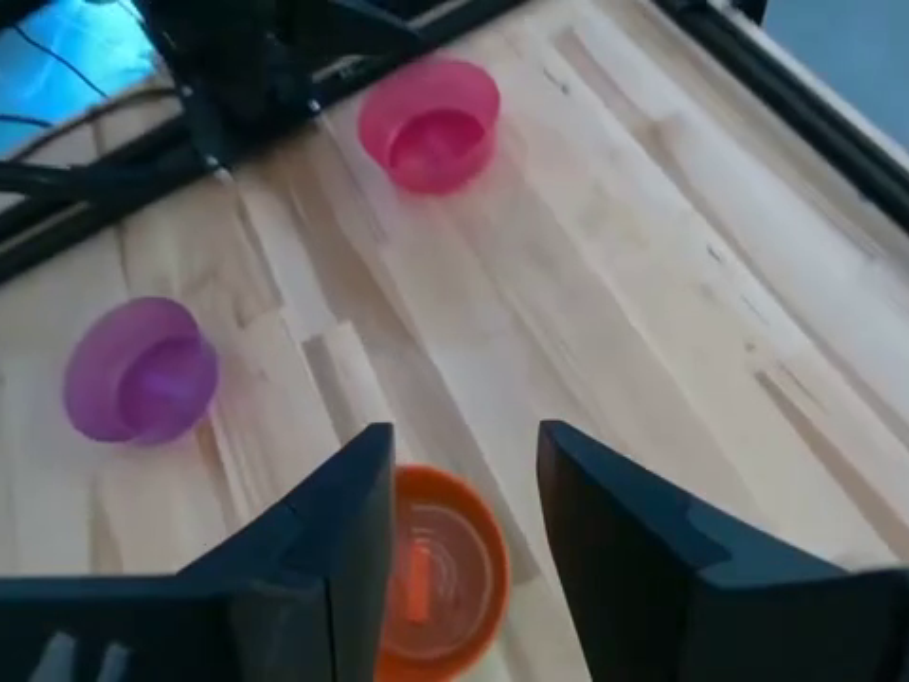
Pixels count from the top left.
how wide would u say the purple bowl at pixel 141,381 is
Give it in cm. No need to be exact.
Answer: 12 cm
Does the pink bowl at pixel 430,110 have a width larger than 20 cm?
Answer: no
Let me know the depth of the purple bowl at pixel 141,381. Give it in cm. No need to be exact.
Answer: 51 cm
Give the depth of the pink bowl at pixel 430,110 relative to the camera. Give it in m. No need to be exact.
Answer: 0.55 m
